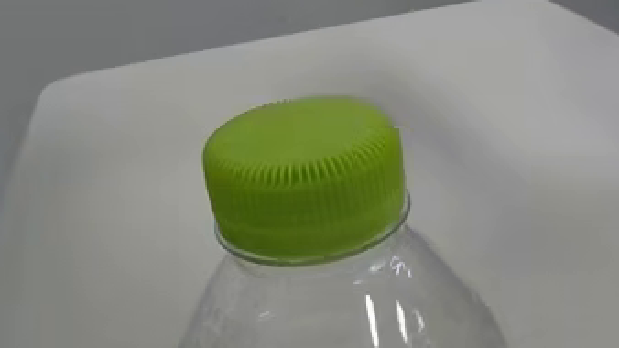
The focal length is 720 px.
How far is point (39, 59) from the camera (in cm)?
154.4
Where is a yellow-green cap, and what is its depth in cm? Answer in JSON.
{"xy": [321, 178], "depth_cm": 10.2}
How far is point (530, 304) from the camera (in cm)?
39.5
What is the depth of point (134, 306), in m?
0.43
